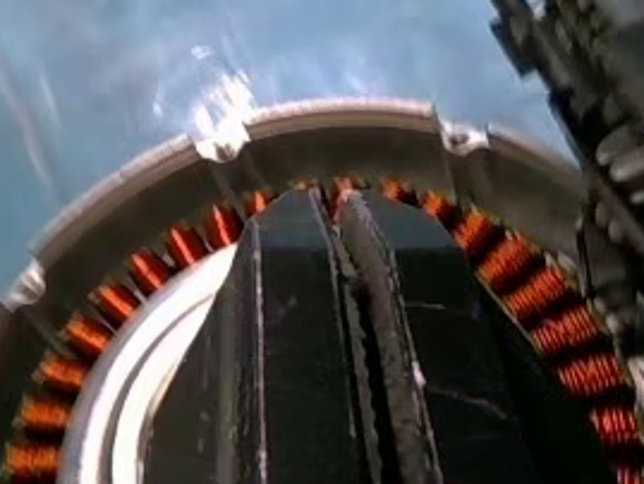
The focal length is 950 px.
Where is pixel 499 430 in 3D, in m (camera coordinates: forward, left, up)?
(0.066, -0.012, -0.012)

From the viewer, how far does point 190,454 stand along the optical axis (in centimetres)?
6.7

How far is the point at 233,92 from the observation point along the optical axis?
7.48 inches

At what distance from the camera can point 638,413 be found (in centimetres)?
11.0

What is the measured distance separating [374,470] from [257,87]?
134 millimetres

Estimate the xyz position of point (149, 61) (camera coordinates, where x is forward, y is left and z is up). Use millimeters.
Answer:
(202, 37, 39)

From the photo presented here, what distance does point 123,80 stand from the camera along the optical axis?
0.656 feet

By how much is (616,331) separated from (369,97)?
0.260ft

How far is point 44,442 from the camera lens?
12.4 cm

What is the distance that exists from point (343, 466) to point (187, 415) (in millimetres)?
14

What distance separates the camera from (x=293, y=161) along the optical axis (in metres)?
0.14

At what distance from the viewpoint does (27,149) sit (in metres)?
0.20

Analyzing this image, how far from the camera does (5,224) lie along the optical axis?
0.18 metres

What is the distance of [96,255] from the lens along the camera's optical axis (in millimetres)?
136

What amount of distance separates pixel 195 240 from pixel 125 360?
0.065 feet

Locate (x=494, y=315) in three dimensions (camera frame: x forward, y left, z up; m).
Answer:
(0.076, -0.013, -0.006)

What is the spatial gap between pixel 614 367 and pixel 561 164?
0.092 feet
